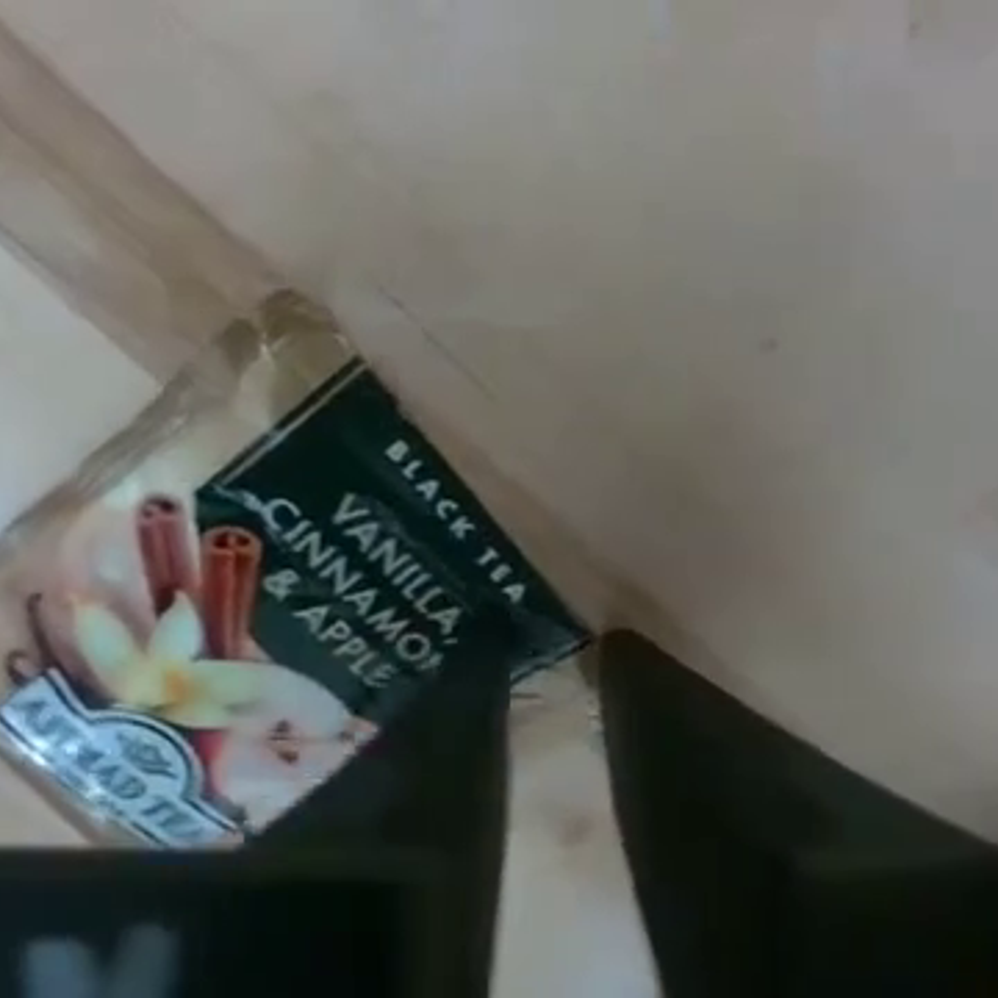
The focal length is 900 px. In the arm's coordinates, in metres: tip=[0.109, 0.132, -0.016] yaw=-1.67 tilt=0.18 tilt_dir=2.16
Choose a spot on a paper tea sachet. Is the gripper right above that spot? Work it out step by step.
Paper tea sachet: pixel (184, 638)
Where the gripper would land: (556, 658)
Gap right in the picture ≈ -0.047 m
Gap up in the picture ≈ -0.002 m
Picture right, in the arm's axes = (cos(yaw), sin(yaw)) = (cos(-1.67), sin(-1.67)) = (-0.099, -0.995)
Picture up, in the arm's axes = (-sin(yaw), cos(yaw)) = (0.995, -0.099)
Move = gap right × picture right + gap up × picture up = -0.047 × (-0.099, -0.995) + (-0.002) × (0.995, -0.099) = (0.003, 0.047) m
New position = tip + move = (0.109, 0.132) + (0.003, 0.047) = (0.112, 0.179) m
Distance to move = √(0.003² + 0.047²) = 0.047 m
Lined up (within 0.02 m)? 0.047 ≥ 0.02, so no
